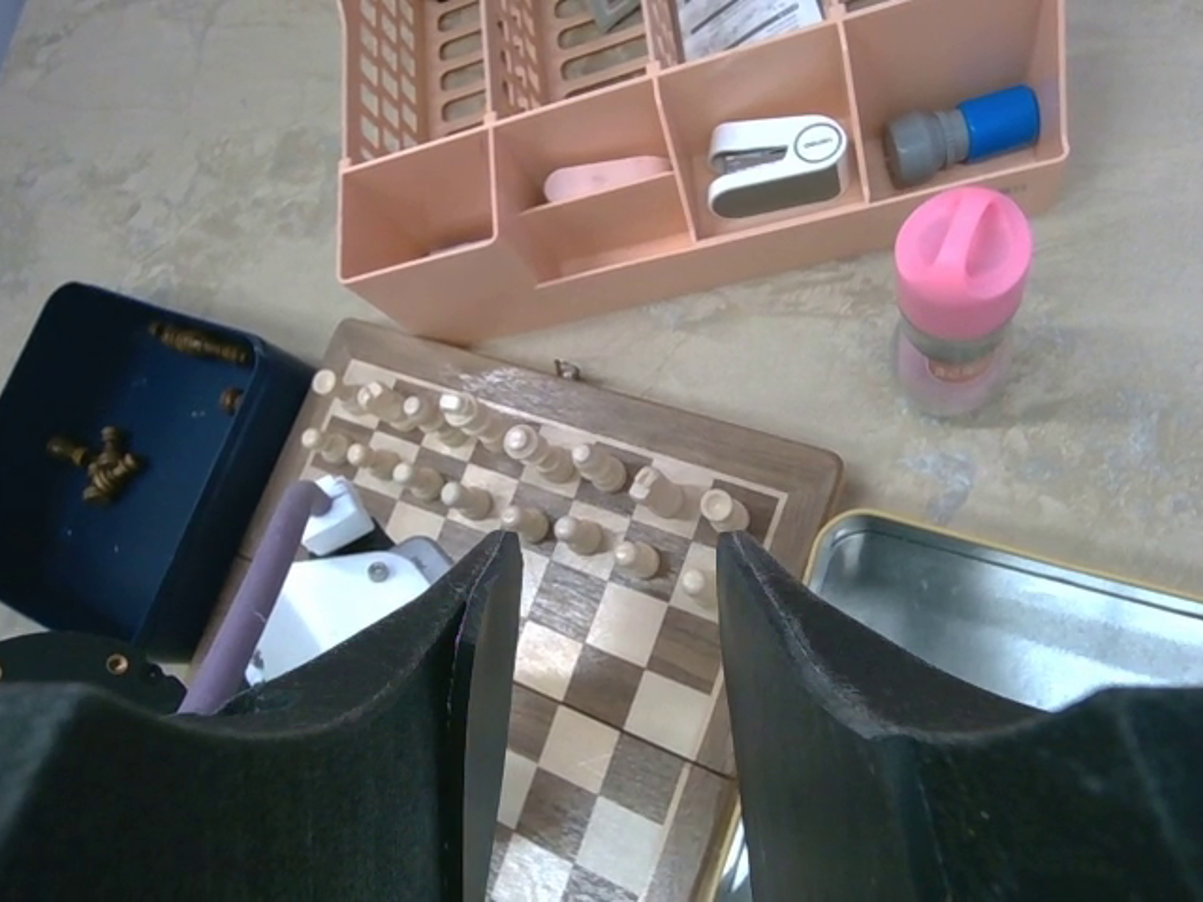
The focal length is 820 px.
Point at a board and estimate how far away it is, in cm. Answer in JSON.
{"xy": [619, 790], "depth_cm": 34.6}
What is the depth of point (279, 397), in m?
0.439
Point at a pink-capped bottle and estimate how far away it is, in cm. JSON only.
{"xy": [961, 248], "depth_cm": 24.9}
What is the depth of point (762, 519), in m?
0.356
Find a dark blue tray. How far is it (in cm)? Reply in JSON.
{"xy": [109, 572], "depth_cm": 49.6}
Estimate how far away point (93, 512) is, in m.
0.513
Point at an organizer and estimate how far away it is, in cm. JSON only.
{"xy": [497, 94], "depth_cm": 38.9}
